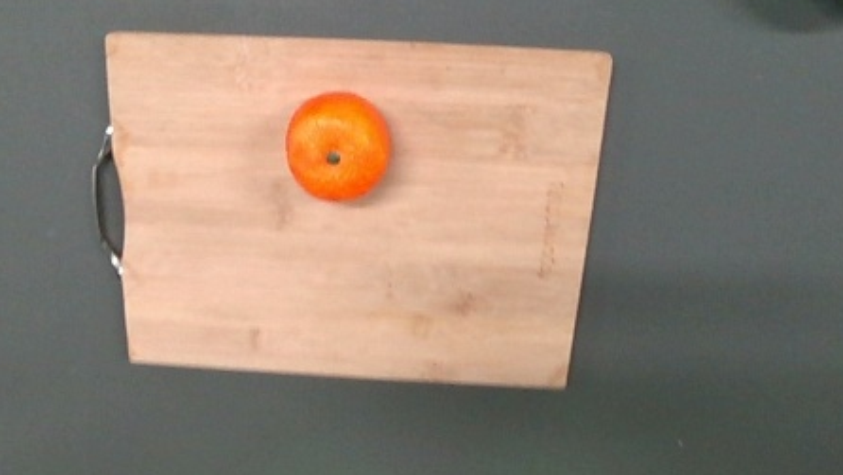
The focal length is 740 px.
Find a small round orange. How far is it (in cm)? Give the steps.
Location: (341, 144)
Edge pixels: (338, 91), (338, 199)
Size in the image = 199 - 91 = 108 px
Actual size ≈ 6.6 cm
Depth = focal length × actual size / size in the image = 740 × 6.6 / 108 = 45.2 cm
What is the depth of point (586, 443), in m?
0.57
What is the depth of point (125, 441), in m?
0.59
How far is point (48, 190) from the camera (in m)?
0.53
